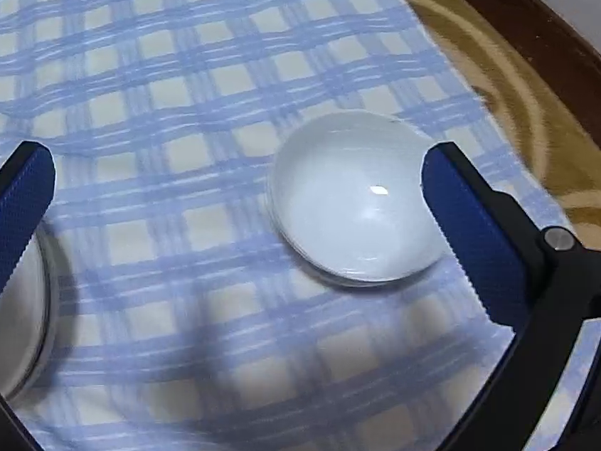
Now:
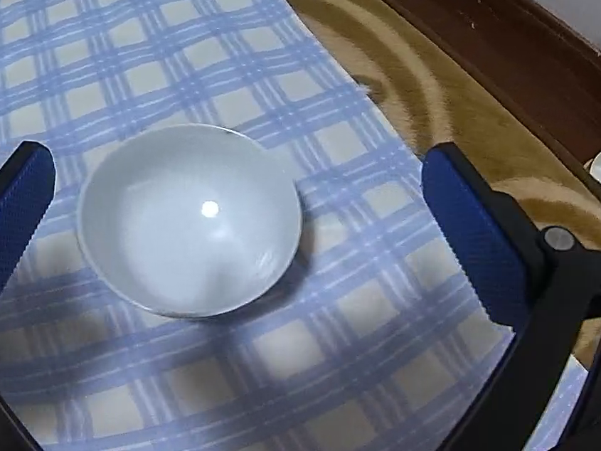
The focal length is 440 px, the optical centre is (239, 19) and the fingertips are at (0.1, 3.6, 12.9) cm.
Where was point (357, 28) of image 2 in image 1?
[471, 44]
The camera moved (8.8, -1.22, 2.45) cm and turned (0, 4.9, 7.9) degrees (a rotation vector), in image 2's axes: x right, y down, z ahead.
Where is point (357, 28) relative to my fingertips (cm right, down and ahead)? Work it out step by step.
Same point in image 1: (471, 44)
Lens distortion: too large to triangulate
Depth ~ 36.8 cm
Right of the camera ~ 10.2 cm
Down from the camera ~ 0.7 cm
From the fingertips = (right, down, depth) - fingertips = (10.2, 0.7, 36.8) - (0.1, 3.6, 12.9) = (10.1, -2.9, 23.9) cm
Would the fingertips close on that exact spot? no
